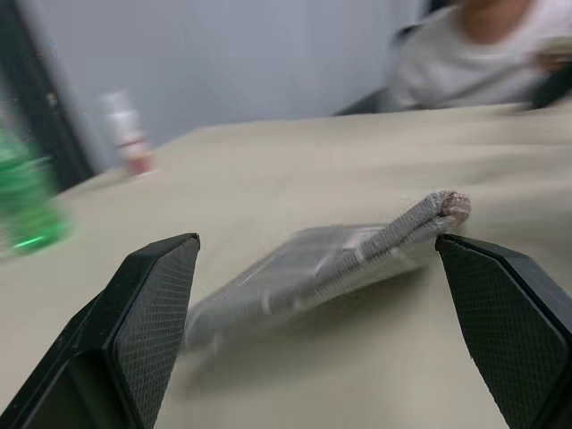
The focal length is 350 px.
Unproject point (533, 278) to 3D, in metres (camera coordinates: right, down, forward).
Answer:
(0.048, 0.012, 0.068)

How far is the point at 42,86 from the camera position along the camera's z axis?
0.785 metres

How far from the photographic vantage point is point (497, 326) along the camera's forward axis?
0.239 ft

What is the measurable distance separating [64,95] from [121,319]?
3.126ft

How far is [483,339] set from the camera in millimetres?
78

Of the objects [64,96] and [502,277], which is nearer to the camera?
[502,277]

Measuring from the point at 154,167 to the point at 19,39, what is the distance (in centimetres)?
46.9

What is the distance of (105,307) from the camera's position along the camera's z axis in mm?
63

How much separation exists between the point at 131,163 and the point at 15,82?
0.404m

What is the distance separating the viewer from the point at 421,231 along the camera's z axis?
10.3 cm

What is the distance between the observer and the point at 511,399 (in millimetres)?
68

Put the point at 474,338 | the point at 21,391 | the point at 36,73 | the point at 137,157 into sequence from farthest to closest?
the point at 36,73, the point at 137,157, the point at 474,338, the point at 21,391

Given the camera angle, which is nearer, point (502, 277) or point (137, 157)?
point (502, 277)

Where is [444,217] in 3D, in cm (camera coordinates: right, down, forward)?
(4.5, 0.0, 9.9)

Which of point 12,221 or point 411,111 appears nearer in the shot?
point 12,221

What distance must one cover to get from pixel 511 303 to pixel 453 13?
90.9 cm

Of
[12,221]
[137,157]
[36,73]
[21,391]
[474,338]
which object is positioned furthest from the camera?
[36,73]

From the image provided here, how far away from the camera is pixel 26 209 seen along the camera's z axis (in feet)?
1.281

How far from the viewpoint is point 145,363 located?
6.5 centimetres

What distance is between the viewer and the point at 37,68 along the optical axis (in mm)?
770

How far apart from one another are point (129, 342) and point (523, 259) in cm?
7.9

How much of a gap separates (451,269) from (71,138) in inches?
36.89

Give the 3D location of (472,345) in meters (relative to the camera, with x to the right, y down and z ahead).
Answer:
(0.044, 0.030, 0.083)
